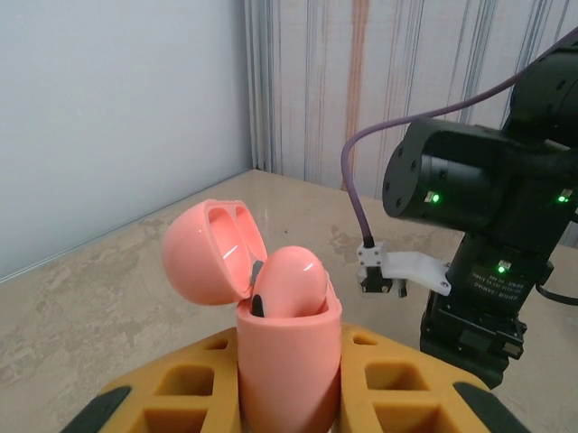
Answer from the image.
Seen from the camera, the open charging case at pixel (289, 361) lies at a depth of sixty-one millimetres.
From the camera's viewpoint, the farther of the surface at (49, 353) and the surface at (562, 262) is the surface at (562, 262).
The image puts the surface at (197, 182) at a depth of eight hundred eighty-nine millimetres.
